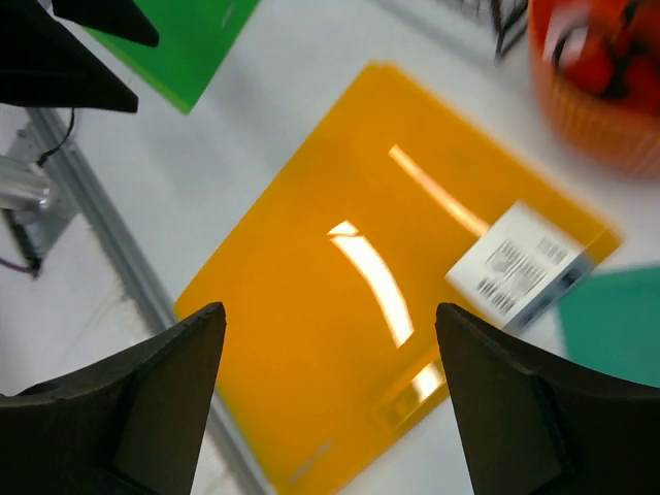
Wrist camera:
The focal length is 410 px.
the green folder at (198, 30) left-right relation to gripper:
left
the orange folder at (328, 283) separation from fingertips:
0.19 meters
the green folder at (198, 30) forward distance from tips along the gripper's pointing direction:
0.41 meters
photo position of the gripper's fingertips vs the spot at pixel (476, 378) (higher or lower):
higher
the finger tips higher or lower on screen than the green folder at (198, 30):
lower
